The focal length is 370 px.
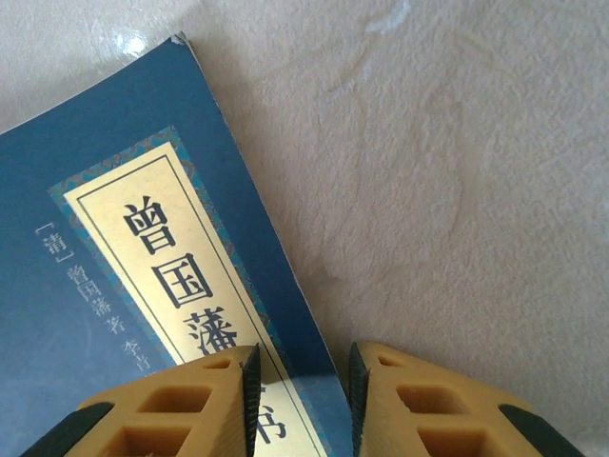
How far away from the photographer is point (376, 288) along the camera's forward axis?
0.279ft

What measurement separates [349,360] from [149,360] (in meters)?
0.05

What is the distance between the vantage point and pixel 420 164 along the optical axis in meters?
0.07

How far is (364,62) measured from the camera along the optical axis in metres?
0.07

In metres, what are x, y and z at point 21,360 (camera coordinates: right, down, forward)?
(-0.087, 0.041, 0.113)

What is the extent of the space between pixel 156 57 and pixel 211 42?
0.47 inches

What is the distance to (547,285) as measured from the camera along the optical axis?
0.07m

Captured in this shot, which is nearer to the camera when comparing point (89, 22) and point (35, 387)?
point (89, 22)

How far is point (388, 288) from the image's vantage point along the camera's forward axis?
8.4 cm

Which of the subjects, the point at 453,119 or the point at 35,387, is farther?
the point at 35,387

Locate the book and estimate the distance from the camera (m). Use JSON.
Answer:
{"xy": [105, 248], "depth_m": 0.090}

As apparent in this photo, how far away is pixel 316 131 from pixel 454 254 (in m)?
0.04

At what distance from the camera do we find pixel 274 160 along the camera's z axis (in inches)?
3.29

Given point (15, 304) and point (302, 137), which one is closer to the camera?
point (302, 137)

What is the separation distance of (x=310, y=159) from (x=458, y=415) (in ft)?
0.18

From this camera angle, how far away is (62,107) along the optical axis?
81 millimetres

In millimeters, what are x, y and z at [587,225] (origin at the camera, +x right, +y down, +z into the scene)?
(48, 0, 63)

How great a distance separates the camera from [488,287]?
0.07 m
